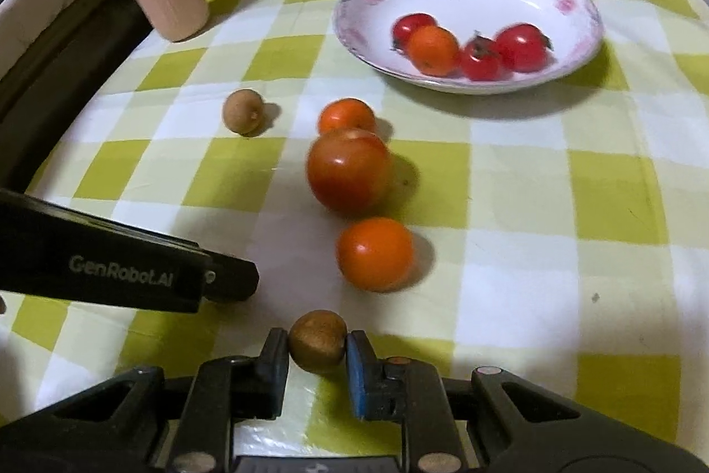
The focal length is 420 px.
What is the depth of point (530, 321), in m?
0.164
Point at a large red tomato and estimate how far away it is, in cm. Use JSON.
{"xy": [347, 163], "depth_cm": 18.9}
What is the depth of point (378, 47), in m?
0.258
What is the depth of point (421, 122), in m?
0.235
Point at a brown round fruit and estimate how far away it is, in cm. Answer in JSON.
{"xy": [317, 338], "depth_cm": 13.5}
